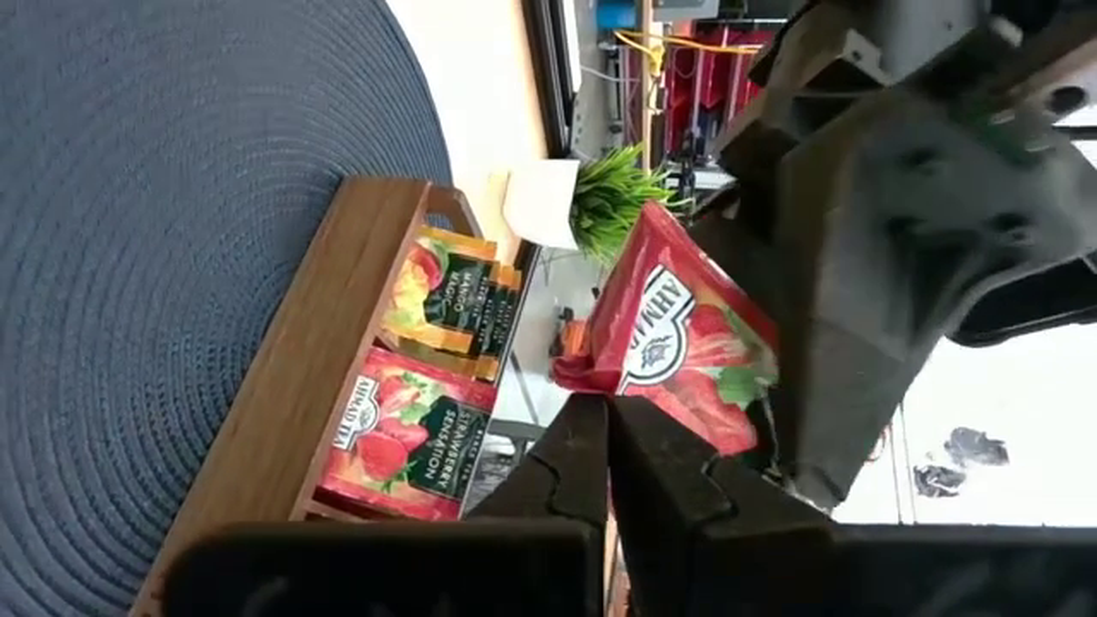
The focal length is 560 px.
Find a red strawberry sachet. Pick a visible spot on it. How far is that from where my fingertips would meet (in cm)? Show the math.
Where the fingertips would meet: pixel (605, 406), depth ≈ 10.9 cm
Red strawberry sachet: pixel (413, 425), depth ≈ 24.4 cm
Forward = object depth - fingertip depth = 24.4 - 10.9 = 13.5 cm
Right of the fingertips ≈ -7.1 cm
Down from the fingertips ≈ 3.2 cm
Total distance = √(forward² + right² + down²) = √(13.5² + (-7.1)² + 3.2²) = 15.6 cm
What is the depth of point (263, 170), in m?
0.236
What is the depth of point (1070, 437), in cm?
335.7
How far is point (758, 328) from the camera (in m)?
0.126
